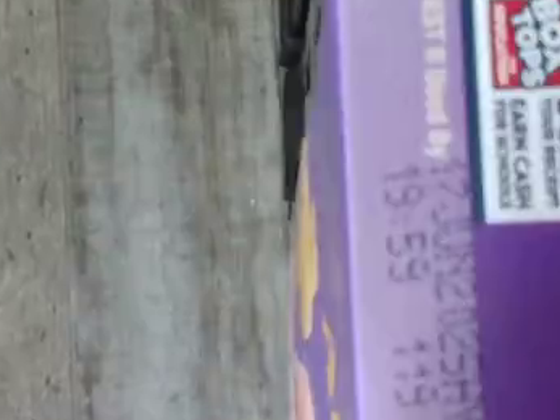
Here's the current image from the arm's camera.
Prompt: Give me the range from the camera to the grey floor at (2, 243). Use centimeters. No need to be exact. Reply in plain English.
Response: The distance from the camera to the grey floor at (2, 243) is 37 cm.

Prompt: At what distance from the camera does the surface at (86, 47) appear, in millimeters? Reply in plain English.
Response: The distance between the lens and the surface at (86, 47) is 389 mm.

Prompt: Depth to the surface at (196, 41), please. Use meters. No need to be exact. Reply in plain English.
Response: Looking through the camera, the surface at (196, 41) is about 0.39 m away.

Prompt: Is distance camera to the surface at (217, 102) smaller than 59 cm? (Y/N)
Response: Y

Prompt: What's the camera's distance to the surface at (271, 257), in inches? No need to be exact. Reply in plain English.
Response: The camera is separated from the surface at (271, 257) by 15 in.

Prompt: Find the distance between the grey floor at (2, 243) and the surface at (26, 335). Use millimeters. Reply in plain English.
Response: The Euclidean distance from the grey floor at (2, 243) to the surface at (26, 335) measures 37 mm.

